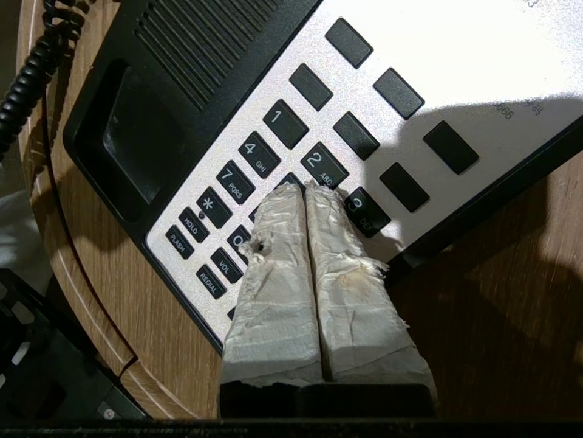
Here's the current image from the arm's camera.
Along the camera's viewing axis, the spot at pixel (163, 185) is 6 inches out.
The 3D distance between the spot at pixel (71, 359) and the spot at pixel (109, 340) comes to 9 inches.
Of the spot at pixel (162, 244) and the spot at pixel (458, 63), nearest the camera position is the spot at pixel (458, 63).
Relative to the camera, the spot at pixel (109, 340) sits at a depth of 9 inches.
